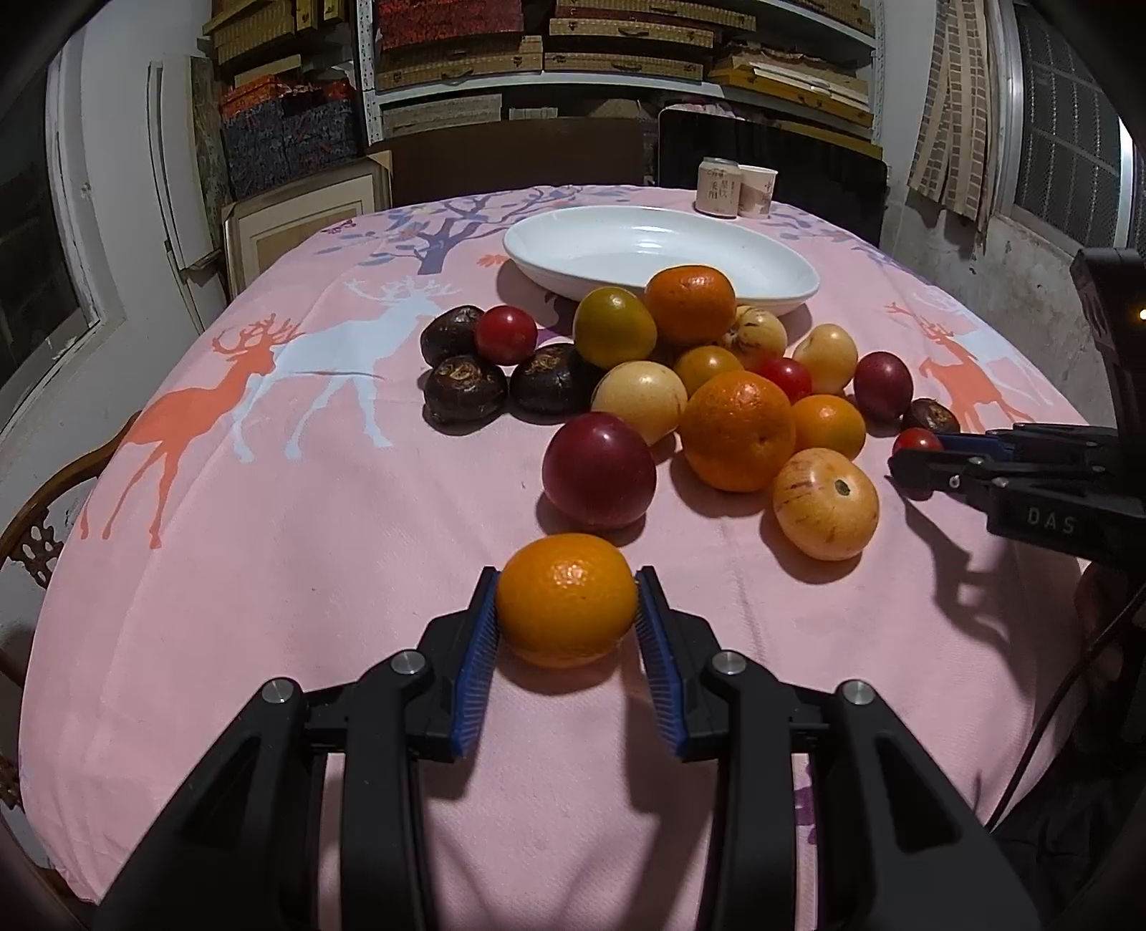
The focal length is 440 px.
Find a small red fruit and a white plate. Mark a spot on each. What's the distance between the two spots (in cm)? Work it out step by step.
Small red fruit: pixel (507, 331), depth ≈ 19.3 cm
White plate: pixel (574, 250), depth ≈ 36.8 cm
Gap in the image plane ≈ 14.3 cm
Depth gap = 36.8 - 19.3 = 17.5 cm
Straight-line distance = √(gap in the image plane² + depth gap²) = √(14.3² + 17.5²) = 22.6 cm
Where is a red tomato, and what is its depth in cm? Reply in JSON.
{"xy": [789, 376], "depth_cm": 20.0}
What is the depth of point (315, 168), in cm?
108.0
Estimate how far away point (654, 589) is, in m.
0.103
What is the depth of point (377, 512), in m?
0.163
